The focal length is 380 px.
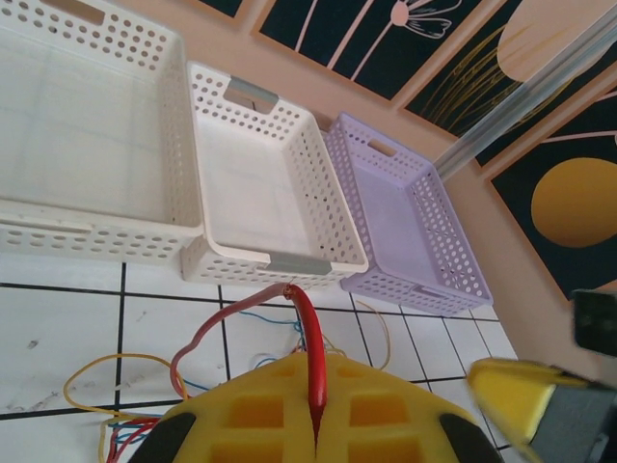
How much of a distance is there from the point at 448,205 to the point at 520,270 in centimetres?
23.1

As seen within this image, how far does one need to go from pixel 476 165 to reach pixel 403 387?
0.949m

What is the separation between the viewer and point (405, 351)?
0.539m

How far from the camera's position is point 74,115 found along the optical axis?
0.433 meters

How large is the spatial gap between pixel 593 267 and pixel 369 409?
81.3cm

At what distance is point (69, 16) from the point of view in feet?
1.496

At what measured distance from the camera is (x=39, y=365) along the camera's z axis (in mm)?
288

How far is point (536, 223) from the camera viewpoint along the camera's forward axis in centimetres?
78.8

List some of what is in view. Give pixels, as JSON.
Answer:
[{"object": "red cable", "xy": [310, 333]}]

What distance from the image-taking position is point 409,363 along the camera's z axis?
529 millimetres

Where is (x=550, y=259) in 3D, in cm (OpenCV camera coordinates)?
(48.8, 5.3, 75.5)

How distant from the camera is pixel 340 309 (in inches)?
20.14

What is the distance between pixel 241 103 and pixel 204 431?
1.795ft

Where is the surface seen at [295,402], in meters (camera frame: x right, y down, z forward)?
(-0.002, 0.031, 0.069)

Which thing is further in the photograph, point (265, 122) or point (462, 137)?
point (462, 137)

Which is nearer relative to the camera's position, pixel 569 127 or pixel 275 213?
pixel 275 213

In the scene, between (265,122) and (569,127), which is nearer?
(265,122)

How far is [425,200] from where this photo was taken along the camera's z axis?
0.778m
